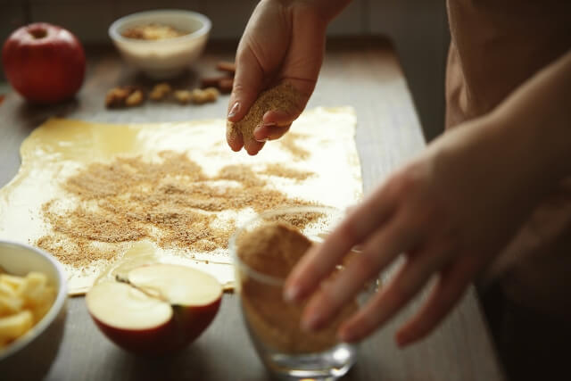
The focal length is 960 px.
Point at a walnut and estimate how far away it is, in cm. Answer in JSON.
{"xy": [124, 96], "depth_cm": 96.0}
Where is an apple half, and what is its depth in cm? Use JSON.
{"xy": [155, 308], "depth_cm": 58.4}
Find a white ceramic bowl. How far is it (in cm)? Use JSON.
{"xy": [165, 48], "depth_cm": 98.4}
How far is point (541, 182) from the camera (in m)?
0.530
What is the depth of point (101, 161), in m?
0.846
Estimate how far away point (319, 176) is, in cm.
80.5
